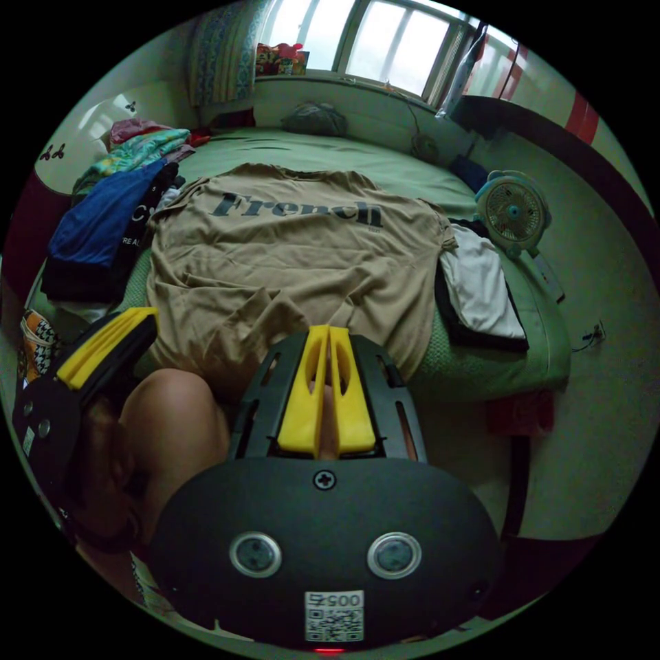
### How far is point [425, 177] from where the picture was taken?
69.5 centimeters

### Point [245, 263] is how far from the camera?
29.0 centimeters

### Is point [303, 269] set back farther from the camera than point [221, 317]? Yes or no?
yes

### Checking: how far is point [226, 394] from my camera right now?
25.4 centimeters

